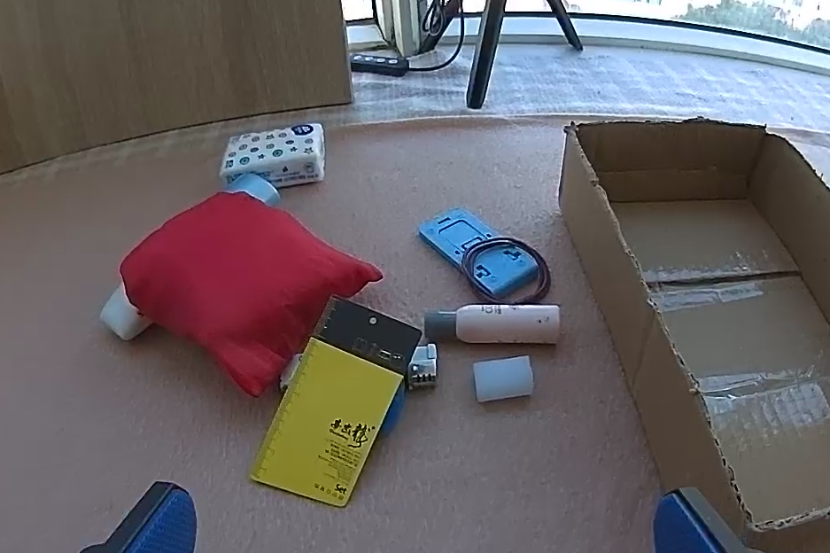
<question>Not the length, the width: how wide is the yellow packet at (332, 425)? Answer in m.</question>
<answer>0.051 metres</answer>
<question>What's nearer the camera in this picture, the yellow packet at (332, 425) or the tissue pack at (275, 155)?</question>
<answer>the yellow packet</answer>
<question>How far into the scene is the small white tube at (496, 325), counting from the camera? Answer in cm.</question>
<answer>27.7 centimetres</answer>
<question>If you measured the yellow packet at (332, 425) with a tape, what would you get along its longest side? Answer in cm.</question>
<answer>9.4 centimetres</answer>
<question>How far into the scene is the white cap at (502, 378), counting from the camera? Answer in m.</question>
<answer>0.261 metres</answer>
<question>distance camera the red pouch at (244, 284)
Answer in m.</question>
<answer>0.263 metres</answer>
